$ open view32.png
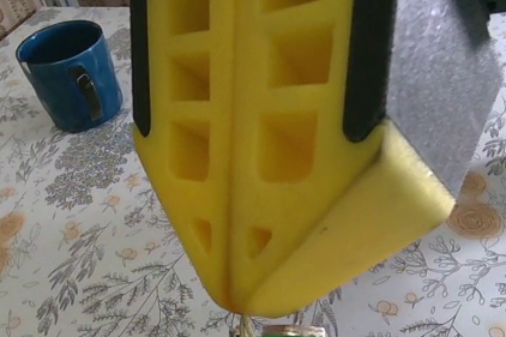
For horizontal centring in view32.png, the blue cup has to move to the right.
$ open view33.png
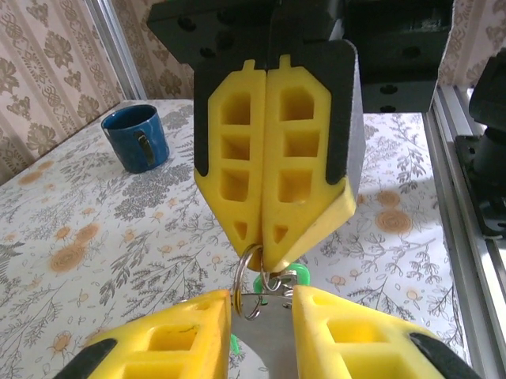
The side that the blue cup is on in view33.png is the left.
